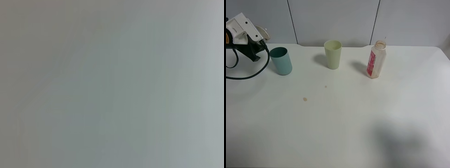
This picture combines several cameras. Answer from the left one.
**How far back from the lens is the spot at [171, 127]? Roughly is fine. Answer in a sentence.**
Its depth is about 332mm.

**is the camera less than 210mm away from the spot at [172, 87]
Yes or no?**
No

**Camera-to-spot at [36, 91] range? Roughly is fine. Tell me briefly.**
Roughly 374mm.

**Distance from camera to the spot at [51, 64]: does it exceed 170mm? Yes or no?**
Yes

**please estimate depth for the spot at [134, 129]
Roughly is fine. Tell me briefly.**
Approximately 334mm.

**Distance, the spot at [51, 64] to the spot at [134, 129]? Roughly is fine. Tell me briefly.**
About 127mm, straight-line.

